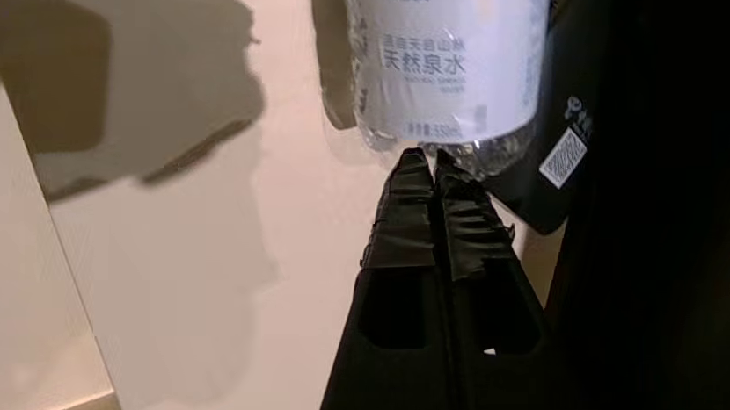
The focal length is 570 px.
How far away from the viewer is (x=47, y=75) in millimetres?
174

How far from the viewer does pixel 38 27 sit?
0.166 meters

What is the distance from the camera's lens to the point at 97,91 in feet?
0.602

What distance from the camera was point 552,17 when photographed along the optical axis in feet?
0.842

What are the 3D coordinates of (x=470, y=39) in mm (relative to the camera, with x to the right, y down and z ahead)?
(33, -51, 172)

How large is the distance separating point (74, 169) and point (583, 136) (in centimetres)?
24.0

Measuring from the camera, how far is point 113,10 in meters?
0.173

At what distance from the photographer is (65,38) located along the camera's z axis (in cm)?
17.1

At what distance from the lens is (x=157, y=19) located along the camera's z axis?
0.180m

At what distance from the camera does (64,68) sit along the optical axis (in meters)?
0.175

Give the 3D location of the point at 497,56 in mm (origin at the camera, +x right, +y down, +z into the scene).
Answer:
(42, -47, 178)

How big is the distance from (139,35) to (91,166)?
0.159ft

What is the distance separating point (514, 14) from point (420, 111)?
1.64 inches

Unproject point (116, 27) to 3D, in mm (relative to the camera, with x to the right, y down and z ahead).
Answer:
(-77, -55, 176)

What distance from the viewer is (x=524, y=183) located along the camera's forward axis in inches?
11.36
